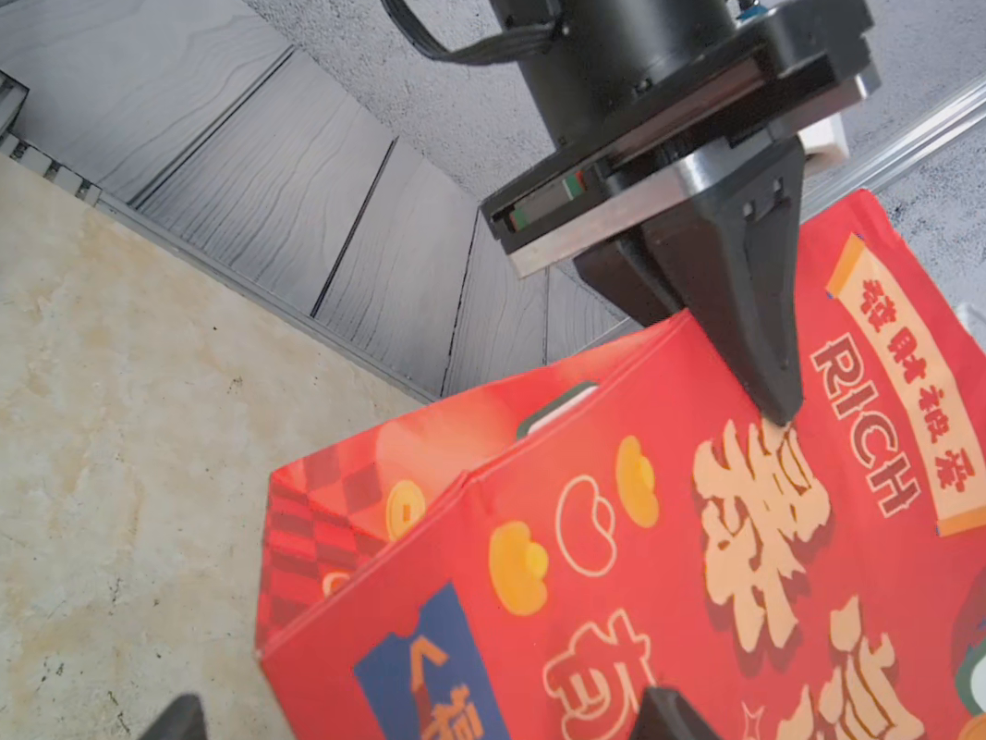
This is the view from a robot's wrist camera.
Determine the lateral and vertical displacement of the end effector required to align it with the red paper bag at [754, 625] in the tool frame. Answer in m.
Right 0.081 m, down 0.041 m.
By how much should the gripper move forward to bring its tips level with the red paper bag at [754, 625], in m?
Roughly 0.050 m.
